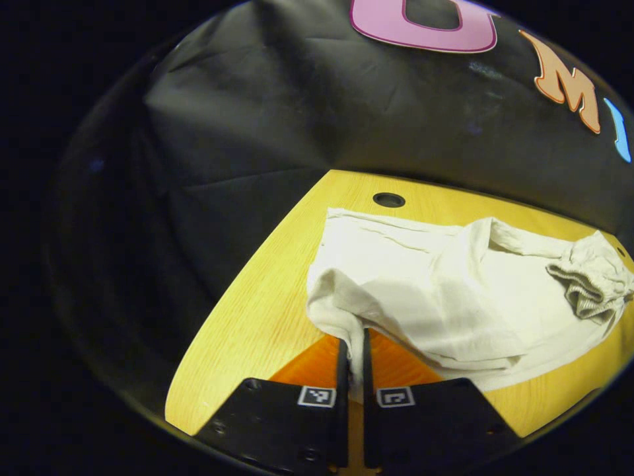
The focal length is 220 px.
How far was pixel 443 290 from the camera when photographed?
0.494 feet

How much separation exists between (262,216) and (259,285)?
28.1 cm

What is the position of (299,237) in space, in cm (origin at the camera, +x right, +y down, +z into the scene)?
(-2.1, -0.1, 25.6)

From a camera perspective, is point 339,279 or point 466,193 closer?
point 339,279

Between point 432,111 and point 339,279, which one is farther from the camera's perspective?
point 432,111

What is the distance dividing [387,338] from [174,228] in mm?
512

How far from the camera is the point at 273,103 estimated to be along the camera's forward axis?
1.032 feet

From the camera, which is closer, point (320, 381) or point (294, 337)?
point (320, 381)

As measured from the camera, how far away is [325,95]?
303 mm

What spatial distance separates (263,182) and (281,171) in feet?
0.142

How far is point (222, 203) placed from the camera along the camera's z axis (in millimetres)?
423

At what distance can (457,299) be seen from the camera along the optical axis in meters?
0.138

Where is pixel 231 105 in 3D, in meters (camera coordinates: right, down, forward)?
(-0.179, -0.281, 0.304)

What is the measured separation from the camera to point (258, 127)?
341 mm

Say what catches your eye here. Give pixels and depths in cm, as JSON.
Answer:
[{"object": "trousers", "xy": [463, 291], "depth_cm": 13.9}]

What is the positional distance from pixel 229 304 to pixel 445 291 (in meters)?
0.197

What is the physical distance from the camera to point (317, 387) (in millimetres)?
70

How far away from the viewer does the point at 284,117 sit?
13.23 inches
